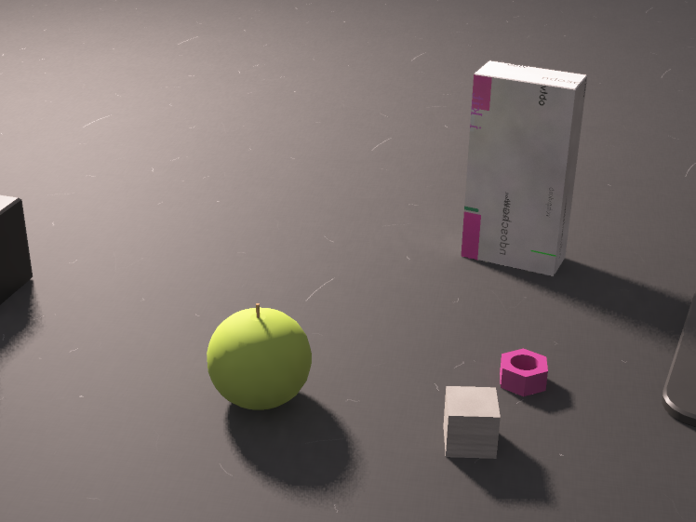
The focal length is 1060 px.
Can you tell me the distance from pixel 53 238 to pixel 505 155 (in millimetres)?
410

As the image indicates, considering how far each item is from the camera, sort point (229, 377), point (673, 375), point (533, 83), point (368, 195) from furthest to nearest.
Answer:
1. point (368, 195)
2. point (533, 83)
3. point (673, 375)
4. point (229, 377)

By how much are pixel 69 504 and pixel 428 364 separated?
0.909 ft

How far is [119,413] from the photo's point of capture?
726 mm

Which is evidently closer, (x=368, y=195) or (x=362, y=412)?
(x=362, y=412)

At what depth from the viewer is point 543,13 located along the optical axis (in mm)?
1668

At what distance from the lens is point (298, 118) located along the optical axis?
4.055 feet

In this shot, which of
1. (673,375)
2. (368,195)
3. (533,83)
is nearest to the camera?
(673,375)

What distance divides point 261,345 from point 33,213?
402mm

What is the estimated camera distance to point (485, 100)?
86.2 centimetres

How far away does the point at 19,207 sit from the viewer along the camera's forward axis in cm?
85.3

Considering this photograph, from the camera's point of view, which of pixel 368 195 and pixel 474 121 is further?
pixel 368 195

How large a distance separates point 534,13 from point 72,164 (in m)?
0.858

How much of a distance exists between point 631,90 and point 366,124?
364 mm

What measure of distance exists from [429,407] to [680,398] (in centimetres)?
17.4

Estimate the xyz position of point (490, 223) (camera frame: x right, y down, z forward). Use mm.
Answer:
(123, -32, 908)

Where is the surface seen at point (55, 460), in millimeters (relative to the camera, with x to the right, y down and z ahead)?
(-188, 128, 681)

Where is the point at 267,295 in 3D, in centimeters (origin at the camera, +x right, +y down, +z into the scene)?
(-6.6, 2.8, 87.1)

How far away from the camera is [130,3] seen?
168.7cm

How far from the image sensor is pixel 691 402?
728 millimetres

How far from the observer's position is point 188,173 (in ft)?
3.576

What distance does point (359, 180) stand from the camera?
1079 mm

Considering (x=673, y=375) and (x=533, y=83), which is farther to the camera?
(x=533, y=83)
